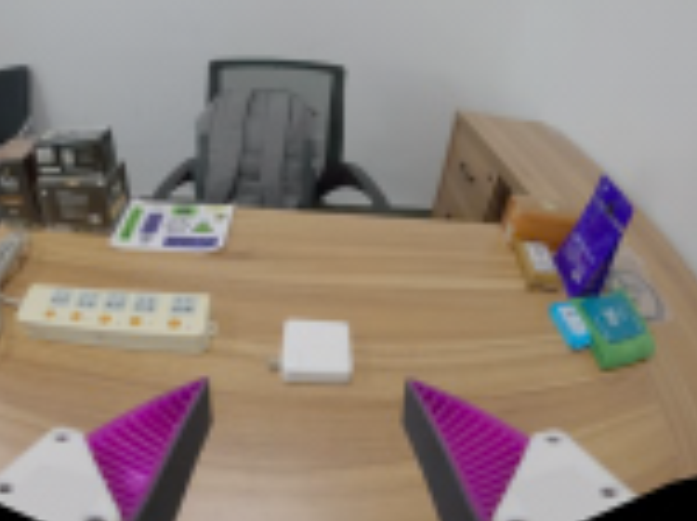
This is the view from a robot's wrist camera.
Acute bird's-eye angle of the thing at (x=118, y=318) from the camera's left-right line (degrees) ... 9
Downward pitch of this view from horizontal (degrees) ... 39
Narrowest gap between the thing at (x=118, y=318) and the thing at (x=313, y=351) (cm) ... 8.2
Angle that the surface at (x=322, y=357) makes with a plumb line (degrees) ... 88
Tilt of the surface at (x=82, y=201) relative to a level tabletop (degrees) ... 87
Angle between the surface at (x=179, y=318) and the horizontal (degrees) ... 2
